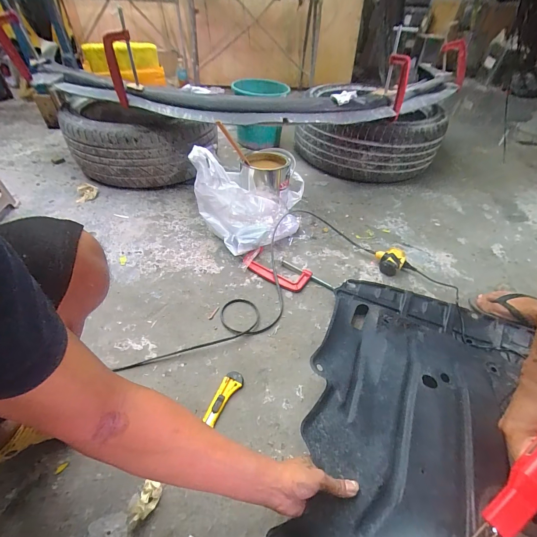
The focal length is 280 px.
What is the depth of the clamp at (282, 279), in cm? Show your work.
Edges: (249, 251), (333, 292)
Physical size ≈ 27.3 cm
Apparent size = sqrt((333 - 249)^2 + (292 - 251)^2) = 93 px
Distance from the camera = focal length * physical size / apparent size = 280 * 27.3 / 93 = 82.2 cm
